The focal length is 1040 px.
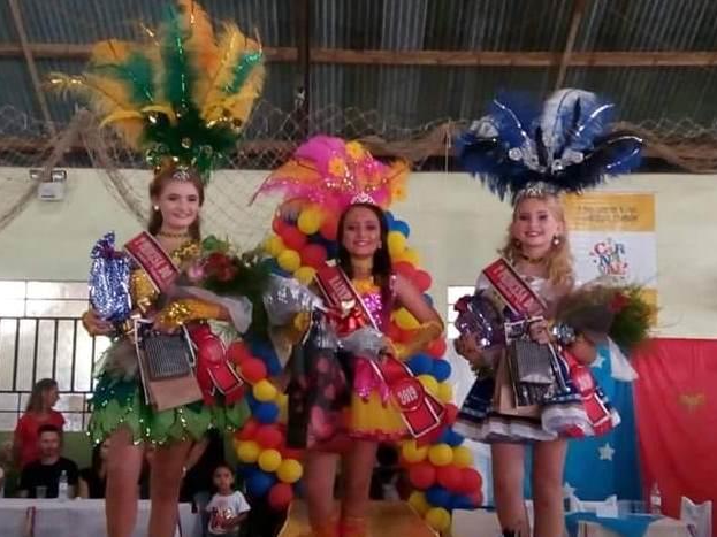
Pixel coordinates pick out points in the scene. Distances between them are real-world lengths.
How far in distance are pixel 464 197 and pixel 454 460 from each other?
3.40m

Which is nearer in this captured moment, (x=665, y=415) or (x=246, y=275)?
(x=246, y=275)

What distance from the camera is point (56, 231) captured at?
783 centimetres

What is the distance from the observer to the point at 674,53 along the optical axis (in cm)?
713

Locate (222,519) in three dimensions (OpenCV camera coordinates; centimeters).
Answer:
(-61, 113, 469)

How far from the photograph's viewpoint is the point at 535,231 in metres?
3.22

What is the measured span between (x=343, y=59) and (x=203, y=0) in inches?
42.8

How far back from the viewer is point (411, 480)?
15.9 ft

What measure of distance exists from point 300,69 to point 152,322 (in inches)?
177

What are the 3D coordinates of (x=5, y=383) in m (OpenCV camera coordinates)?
(-2.65, 0.86, 7.79)

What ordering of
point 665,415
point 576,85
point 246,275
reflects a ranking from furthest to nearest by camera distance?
1. point 576,85
2. point 665,415
3. point 246,275

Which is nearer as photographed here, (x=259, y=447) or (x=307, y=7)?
(x=259, y=447)

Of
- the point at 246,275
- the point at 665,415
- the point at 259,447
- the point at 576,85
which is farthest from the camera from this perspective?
the point at 576,85

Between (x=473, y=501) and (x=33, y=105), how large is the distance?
14.9 ft

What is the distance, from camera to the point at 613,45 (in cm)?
712

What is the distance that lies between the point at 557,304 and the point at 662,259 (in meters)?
4.96

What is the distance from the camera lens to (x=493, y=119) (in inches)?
131

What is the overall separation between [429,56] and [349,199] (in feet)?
12.4

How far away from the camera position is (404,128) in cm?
771

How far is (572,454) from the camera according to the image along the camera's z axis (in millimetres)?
6187

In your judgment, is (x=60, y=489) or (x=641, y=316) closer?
(x=641, y=316)

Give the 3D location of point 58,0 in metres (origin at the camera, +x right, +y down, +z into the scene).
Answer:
(-1.91, -1.71, 6.61)

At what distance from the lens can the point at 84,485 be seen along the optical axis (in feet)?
17.9
